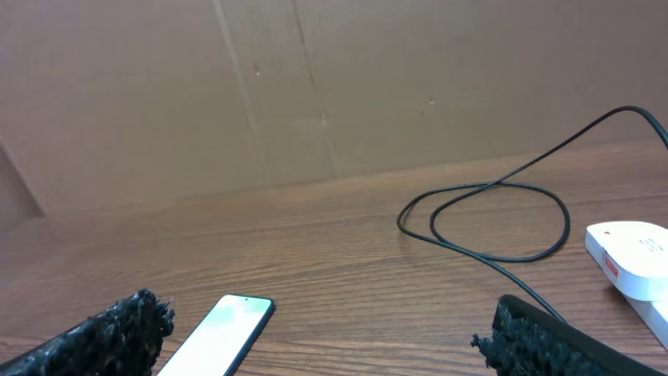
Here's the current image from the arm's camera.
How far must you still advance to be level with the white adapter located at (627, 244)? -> Roughly 176 mm.
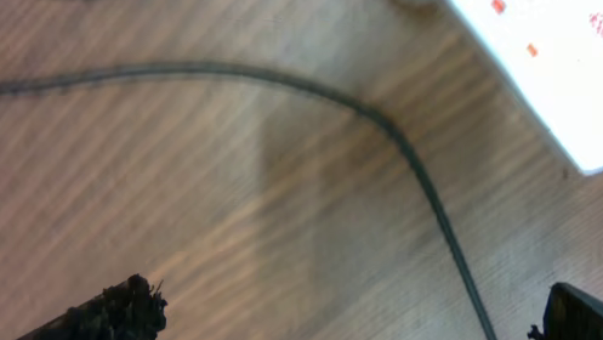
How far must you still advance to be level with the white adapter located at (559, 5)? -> Roughly 91 mm.
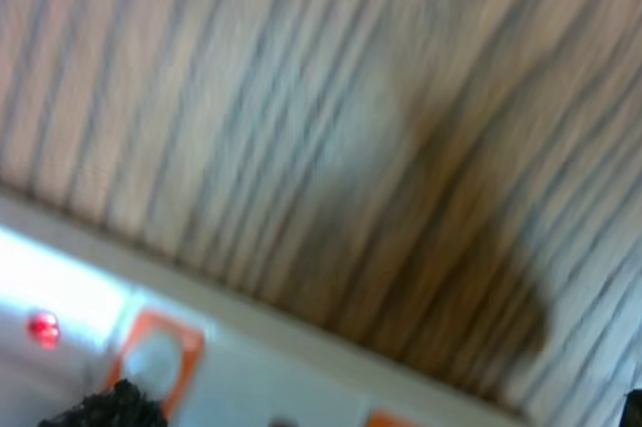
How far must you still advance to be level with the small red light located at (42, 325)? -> Roughly 9 mm.
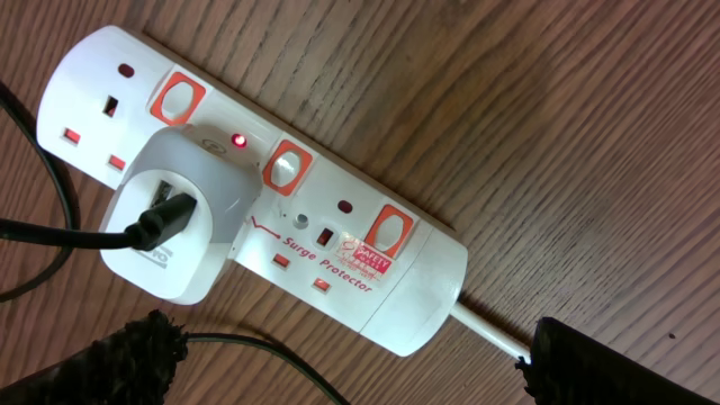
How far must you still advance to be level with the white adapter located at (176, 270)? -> Roughly 43 mm.
